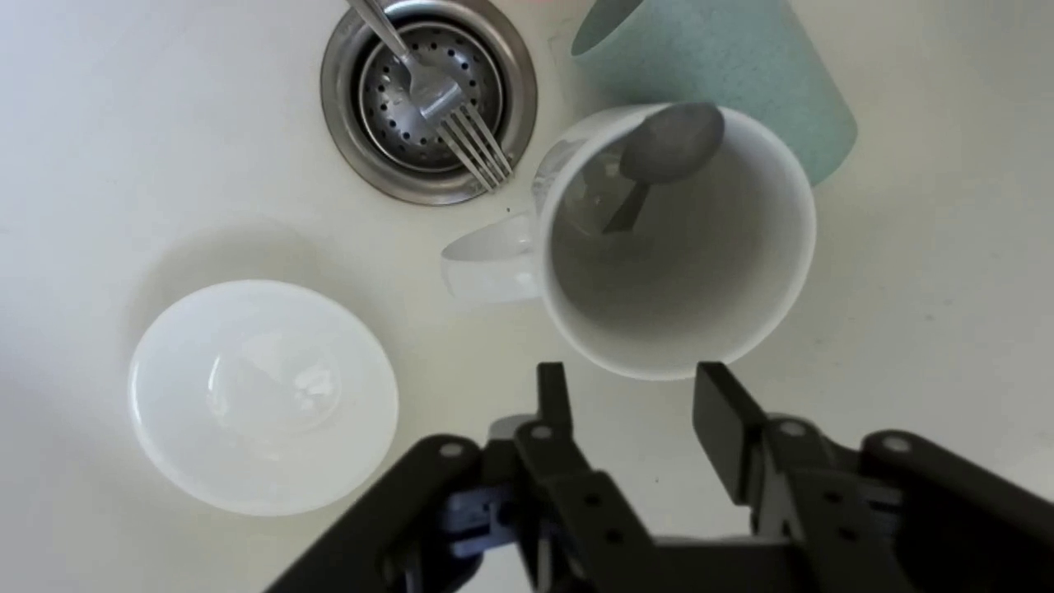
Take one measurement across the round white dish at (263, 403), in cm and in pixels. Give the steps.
Real size ~ 14.2 cm
Edge pixels: (128, 398), (398, 398)
Apparent size = 398 - 128 = 270 px
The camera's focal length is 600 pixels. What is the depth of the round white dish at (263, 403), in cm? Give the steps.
Depth = focal length * real size / apparent size = 600 * 14.2 / 270 = 31.6 cm
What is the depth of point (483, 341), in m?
0.365
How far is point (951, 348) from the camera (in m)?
0.406
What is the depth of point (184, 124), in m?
0.317
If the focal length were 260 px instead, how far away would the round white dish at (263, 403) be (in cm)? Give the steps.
Depth = focal length * real size / apparent size = 260 * 14.2 / 270 = 13.7 cm
